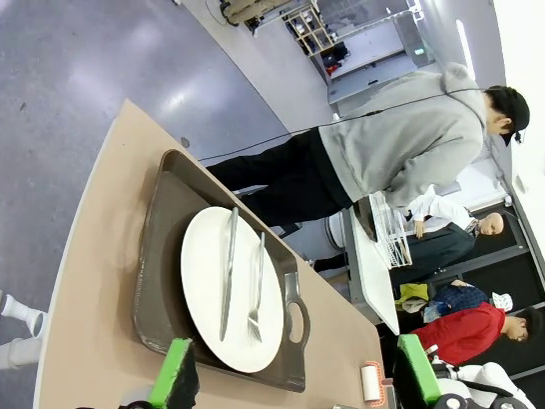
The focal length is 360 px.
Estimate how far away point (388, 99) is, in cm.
119.3
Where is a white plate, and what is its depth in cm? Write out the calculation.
Location: (206, 242)
Edge pixels: (209, 208), (254, 371)
Size in pixels = √((254 - 209)² + (371 - 208)²) = 169 px
Physical size ≈ 25.0 cm
Depth = focal length × physical size / size in pixels = 360 × 25.0 / 169 = 53.3 cm
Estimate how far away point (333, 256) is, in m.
3.217
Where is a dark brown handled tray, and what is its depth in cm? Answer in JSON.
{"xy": [184, 190], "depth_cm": 52.3}
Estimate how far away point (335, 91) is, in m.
5.190
